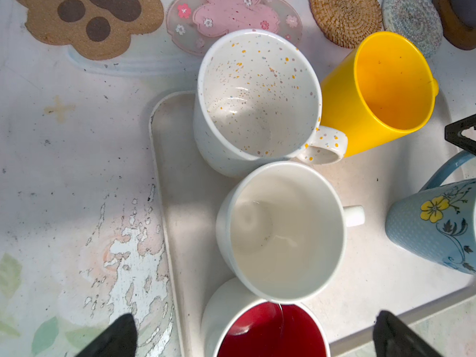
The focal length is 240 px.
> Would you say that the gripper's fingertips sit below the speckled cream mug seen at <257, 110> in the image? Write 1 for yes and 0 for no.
1
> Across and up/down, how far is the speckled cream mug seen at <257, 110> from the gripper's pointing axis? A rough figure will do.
right: 1 millimetre and up: 30 millimetres
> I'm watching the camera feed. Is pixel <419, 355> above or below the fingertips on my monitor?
below
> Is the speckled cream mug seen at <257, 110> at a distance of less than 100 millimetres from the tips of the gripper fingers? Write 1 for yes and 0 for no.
0
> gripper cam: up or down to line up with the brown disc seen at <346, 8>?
up
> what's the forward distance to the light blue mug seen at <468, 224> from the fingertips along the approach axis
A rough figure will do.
89 millimetres
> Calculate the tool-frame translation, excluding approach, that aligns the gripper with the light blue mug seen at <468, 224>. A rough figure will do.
right: 165 millimetres, then down: 28 millimetres
